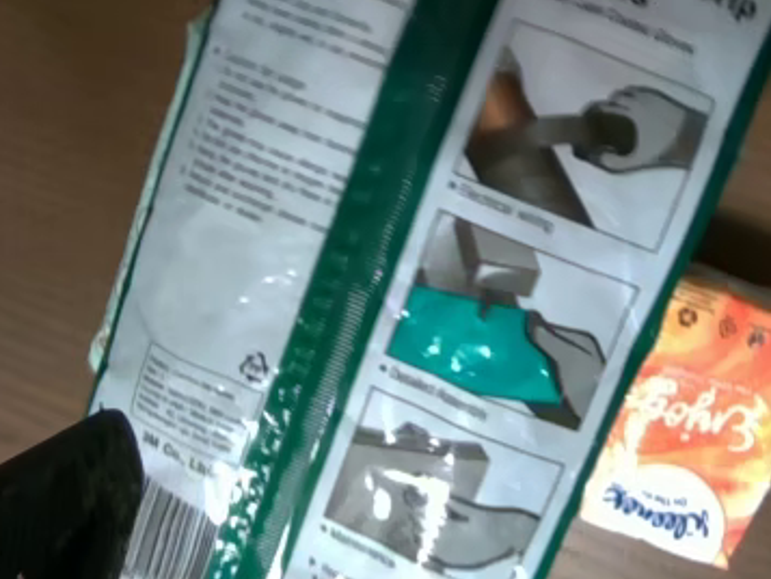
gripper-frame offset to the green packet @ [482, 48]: Right 0.0 cm, then up 3.7 cm, then forward 9.4 cm
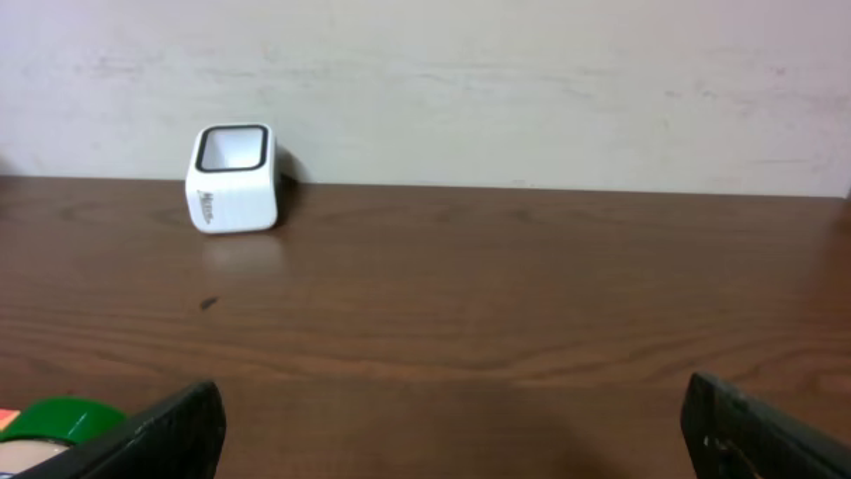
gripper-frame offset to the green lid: Left 17.6 cm, then down 8.7 cm, then forward 8.5 cm
